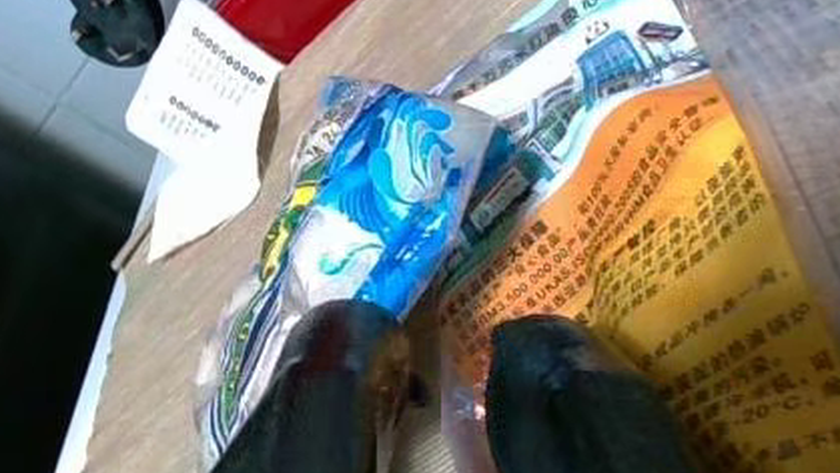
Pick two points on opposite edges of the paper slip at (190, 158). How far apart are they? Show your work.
Physical size ≈ 10.1 cm
Endpoints: (173, 249), (218, 17)
Size in the image = sqrt((218 - 173)^2 + (249 - 17)^2) = 236 px
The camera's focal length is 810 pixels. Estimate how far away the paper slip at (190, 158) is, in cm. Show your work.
Distance from the camera = focal length * physical size / size in the image = 810 * 10.1 / 236 = 34.7 cm
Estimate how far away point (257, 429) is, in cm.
7.1
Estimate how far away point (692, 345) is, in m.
0.09
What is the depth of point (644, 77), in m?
0.13
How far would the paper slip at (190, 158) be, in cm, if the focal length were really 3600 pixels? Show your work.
Distance from the camera = focal length * physical size / size in the image = 3600 * 10.1 / 236 = 154.1 cm
